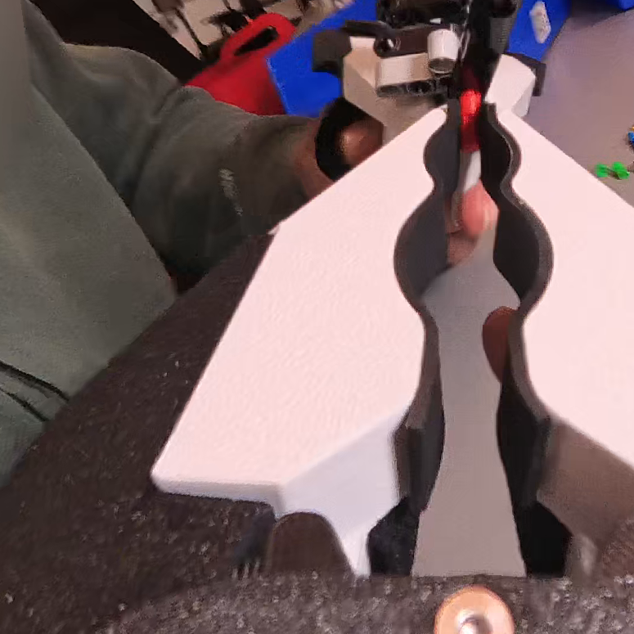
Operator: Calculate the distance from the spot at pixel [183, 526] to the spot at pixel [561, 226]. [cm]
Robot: roughly 5.9 centimeters
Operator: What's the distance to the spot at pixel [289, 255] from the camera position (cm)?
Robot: roughly 9.6 centimeters
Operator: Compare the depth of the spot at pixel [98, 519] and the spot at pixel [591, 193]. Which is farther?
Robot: the spot at pixel [591, 193]
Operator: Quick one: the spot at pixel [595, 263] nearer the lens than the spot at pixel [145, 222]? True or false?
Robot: true
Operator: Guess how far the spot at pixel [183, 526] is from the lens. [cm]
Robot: roughly 7.0 centimeters
